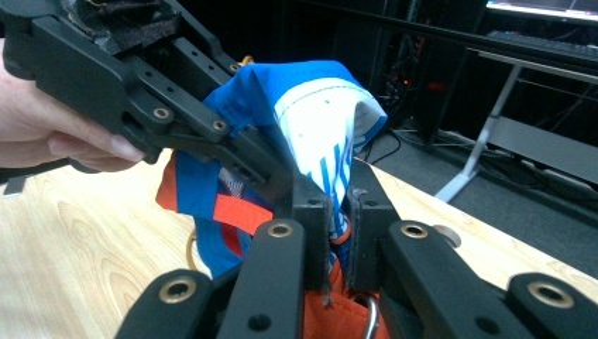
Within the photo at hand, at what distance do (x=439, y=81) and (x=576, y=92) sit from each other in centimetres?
61.0

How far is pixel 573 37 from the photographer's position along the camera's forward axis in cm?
126.8

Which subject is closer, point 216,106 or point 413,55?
point 216,106

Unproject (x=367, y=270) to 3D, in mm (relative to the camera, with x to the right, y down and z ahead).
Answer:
(18, 27, 82)

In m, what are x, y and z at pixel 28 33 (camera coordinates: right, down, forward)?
(-0.089, -0.045, 0.101)

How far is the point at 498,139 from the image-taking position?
62.17 inches

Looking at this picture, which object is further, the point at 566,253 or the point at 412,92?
the point at 412,92

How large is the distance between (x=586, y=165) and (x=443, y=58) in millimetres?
844

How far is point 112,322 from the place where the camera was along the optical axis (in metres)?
0.33

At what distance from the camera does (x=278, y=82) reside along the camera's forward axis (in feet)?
0.32

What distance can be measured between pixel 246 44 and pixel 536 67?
3.993 ft

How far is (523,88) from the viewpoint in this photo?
156.7 cm

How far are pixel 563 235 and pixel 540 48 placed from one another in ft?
3.27

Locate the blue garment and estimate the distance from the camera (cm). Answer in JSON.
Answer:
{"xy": [325, 127], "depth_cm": 8.9}

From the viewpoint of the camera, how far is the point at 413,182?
168.2 centimetres

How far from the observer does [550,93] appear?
1510 millimetres

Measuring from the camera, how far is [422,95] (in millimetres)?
2004

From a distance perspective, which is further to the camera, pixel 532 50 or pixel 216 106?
pixel 532 50
